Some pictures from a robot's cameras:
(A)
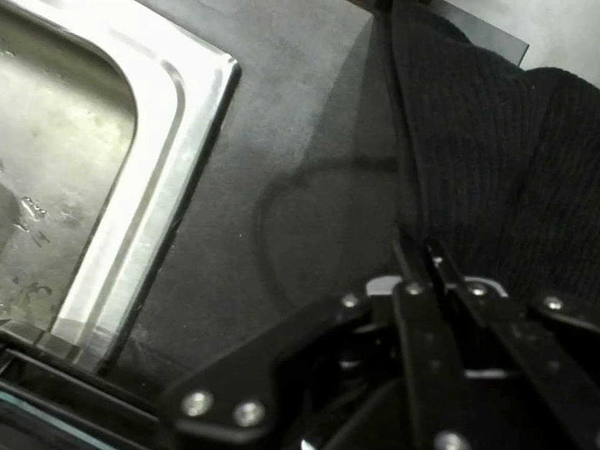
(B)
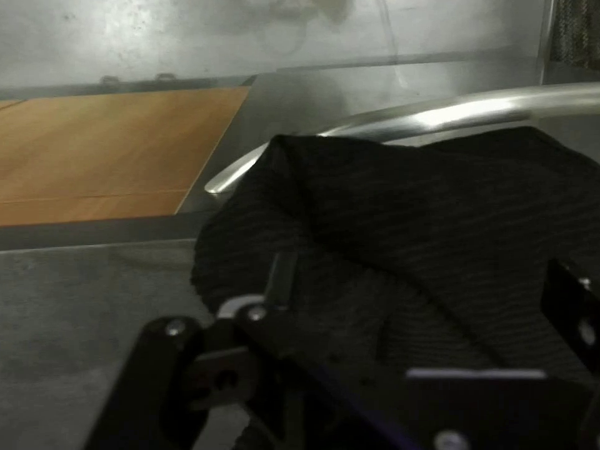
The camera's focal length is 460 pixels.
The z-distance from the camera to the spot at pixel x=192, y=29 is 1.019 m.
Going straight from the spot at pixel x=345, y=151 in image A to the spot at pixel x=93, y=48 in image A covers 0.170 m.
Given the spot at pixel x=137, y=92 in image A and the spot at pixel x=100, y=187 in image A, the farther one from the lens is the spot at pixel x=100, y=187 in image A.
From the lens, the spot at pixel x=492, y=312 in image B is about 0.289 m away.
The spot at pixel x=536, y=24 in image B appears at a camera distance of 1.047 m.
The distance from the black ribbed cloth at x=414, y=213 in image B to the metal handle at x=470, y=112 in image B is 0.103 m.
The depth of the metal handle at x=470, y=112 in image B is 0.314 m.
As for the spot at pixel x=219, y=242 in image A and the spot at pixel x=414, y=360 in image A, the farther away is the spot at pixel x=219, y=242 in image A.
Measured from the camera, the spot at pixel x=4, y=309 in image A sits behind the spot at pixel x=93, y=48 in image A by 0.149 m.
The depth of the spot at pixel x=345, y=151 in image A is 0.292 m.
